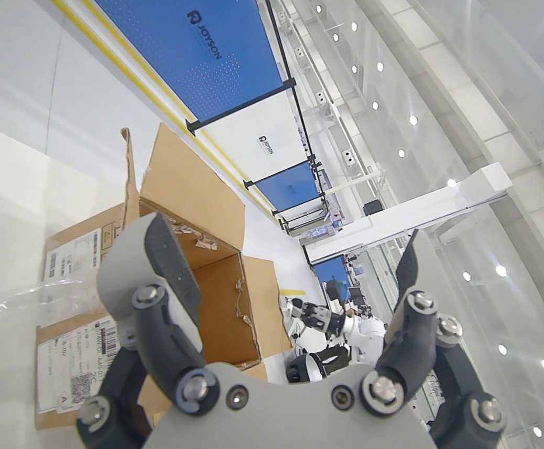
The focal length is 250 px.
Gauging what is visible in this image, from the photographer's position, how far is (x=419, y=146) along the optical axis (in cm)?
585.4

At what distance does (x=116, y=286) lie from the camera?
84 mm

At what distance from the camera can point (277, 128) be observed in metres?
2.88

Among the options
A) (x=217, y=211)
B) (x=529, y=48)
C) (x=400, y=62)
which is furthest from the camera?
(x=400, y=62)

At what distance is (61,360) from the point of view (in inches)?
11.11

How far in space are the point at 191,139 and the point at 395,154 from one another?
19.466ft

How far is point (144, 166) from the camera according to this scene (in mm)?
1698

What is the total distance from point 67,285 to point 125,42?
7.283ft

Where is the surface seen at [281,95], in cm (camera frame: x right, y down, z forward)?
(9.6, -129.1, 247.0)

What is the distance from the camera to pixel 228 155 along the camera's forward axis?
3.17 meters

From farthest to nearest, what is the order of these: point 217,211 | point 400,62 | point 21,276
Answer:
point 400,62 → point 217,211 → point 21,276

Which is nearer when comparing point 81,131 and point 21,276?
point 21,276

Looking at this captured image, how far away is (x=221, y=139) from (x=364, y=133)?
557.5cm

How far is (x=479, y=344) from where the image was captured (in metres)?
5.26

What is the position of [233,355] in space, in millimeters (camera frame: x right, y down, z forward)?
(-78, 266, 513)

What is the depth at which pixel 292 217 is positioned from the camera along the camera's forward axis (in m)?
5.28

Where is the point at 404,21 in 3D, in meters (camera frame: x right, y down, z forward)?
(3.030, -4.707, 5.301)

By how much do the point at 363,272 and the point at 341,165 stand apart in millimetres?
2979

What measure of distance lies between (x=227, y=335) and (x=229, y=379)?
1.665 feet

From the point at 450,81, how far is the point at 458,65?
0.45 m

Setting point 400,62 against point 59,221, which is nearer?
point 59,221

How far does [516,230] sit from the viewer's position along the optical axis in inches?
171.28

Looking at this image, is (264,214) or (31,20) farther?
(264,214)
